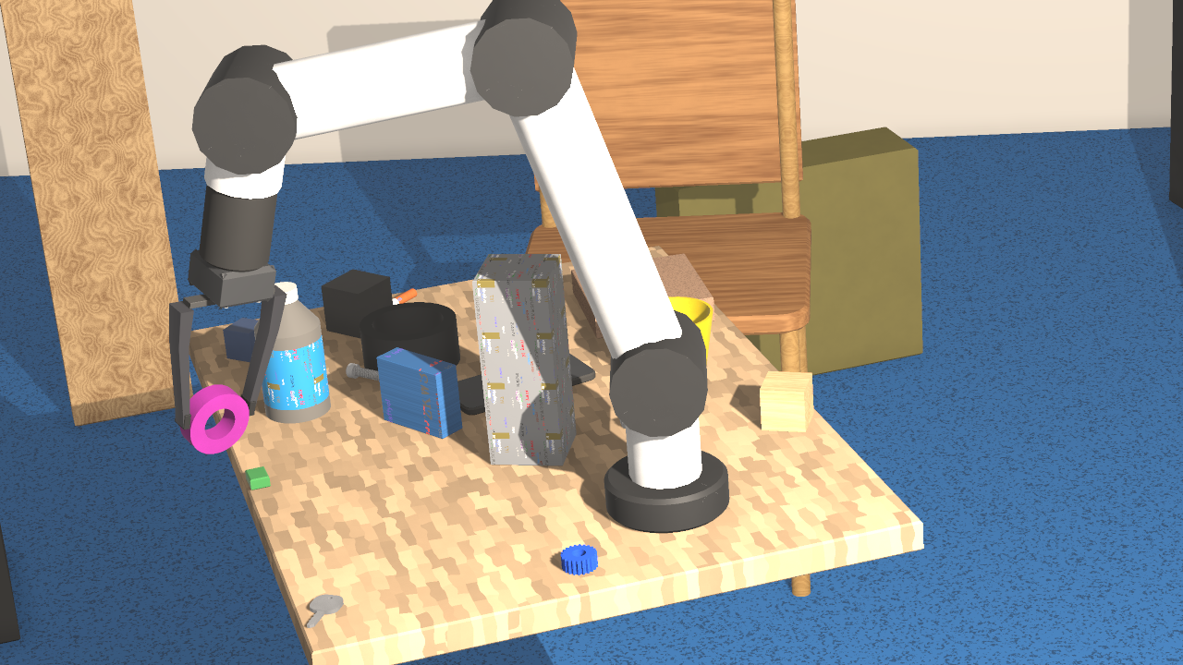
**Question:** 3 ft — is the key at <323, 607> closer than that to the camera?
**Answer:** no

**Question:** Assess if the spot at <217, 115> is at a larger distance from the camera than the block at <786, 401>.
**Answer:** no

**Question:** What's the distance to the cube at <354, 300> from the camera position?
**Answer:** approximately 8.8 ft

